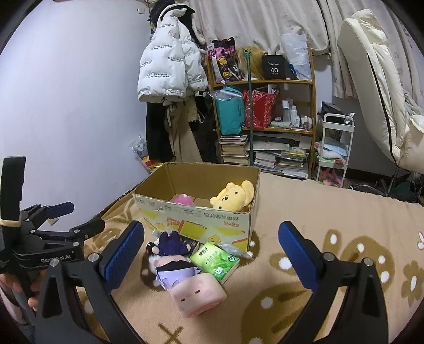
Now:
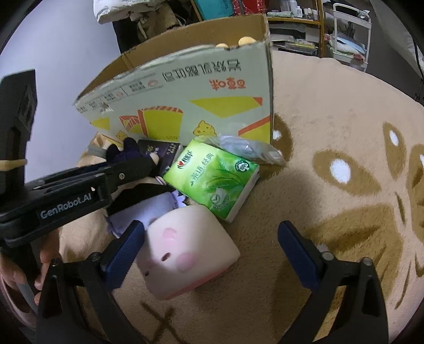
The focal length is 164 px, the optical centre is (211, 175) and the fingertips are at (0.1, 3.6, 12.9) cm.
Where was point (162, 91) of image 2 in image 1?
[201, 218]
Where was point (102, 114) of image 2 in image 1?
[155, 211]
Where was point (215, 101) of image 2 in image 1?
[224, 229]
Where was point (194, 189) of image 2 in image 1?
[207, 266]
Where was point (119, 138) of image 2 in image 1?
[157, 226]
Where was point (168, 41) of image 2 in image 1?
[198, 170]
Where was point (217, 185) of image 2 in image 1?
[218, 265]
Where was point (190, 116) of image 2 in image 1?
[210, 231]
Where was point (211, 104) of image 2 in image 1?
[222, 229]
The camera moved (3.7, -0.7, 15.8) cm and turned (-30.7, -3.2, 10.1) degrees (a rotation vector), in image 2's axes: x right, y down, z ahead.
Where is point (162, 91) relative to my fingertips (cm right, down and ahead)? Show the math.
Match in image 1: (201, 218)
Lens distortion: too large to triangulate
Estimated depth: about 11.6 cm
Right of the camera: about -3.9 cm
Down from the camera: about -6.8 cm
From the fingertips = (right, down, depth) - fingertips = (-3.9, -6.8, 11.6) - (0.1, 3.6, 12.9) = (-4.0, -10.4, -1.3) cm
Would the fingertips close on that exact spot? no
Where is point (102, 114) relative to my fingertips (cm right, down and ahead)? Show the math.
Match in image 1: (155, 211)
Lens distortion: too large to triangulate
Estimated depth: about 15.8 cm
Right of the camera: about -13.4 cm
Down from the camera: about -7.5 cm
From the fingertips = (right, down, depth) - fingertips = (-13.4, -7.5, 15.8) - (0.1, 3.6, 12.9) = (-13.5, -11.1, 2.9) cm
Would the fingertips close on that exact spot? no
